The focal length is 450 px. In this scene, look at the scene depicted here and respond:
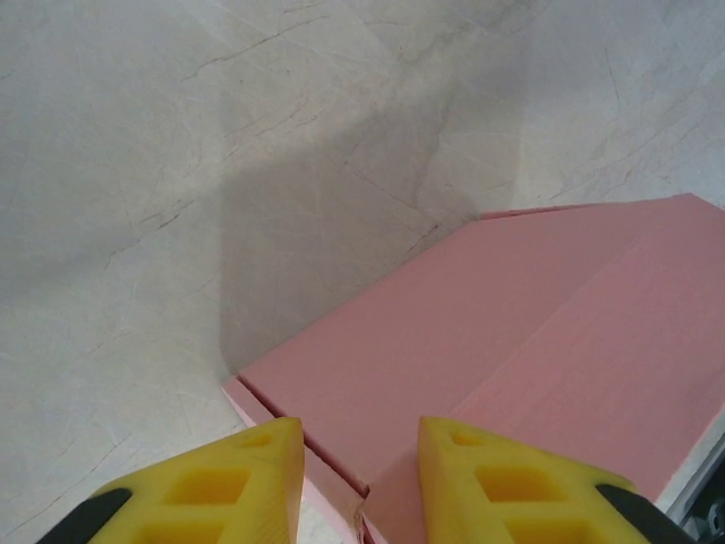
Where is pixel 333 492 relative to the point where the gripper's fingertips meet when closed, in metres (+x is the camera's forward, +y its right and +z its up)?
(0.002, -0.006, -0.012)

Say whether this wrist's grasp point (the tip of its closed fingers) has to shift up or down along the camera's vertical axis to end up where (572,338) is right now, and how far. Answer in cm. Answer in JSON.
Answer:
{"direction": "up", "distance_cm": 1.8}

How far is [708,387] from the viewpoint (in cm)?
10.2

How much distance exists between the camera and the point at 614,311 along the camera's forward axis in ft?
0.39

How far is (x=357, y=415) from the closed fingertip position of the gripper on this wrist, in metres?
0.02

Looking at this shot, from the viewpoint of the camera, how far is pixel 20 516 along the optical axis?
14.5 centimetres

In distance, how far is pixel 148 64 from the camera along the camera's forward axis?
16.3 cm

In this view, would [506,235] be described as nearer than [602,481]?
No

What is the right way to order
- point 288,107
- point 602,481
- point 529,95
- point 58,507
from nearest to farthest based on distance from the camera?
1. point 602,481
2. point 58,507
3. point 288,107
4. point 529,95

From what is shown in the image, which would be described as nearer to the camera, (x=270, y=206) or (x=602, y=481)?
(x=602, y=481)

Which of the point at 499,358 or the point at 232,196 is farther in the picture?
the point at 232,196

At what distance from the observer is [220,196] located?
17.5 cm

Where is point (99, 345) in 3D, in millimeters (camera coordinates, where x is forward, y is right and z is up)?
(155, -90, -25)

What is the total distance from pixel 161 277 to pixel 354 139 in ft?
0.34

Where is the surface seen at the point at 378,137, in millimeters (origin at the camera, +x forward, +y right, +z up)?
(210, 11, 64)

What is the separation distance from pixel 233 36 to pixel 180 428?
0.510 feet

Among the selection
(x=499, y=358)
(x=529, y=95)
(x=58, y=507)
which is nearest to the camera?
(x=499, y=358)

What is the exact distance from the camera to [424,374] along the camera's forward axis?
121 mm

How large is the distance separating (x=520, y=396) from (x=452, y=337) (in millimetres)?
31

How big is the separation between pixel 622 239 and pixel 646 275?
0.064 feet

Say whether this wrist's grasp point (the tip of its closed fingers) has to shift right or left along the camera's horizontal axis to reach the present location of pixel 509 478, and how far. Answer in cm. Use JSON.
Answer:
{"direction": "right", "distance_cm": 2.4}

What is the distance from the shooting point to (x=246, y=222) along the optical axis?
0.18 meters

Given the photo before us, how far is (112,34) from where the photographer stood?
15.7cm

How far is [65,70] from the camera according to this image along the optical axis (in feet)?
0.49

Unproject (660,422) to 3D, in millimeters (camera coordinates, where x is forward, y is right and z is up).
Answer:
(98, 68, -33)

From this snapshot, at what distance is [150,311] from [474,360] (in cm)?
11.7

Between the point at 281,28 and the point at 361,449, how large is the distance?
0.559ft
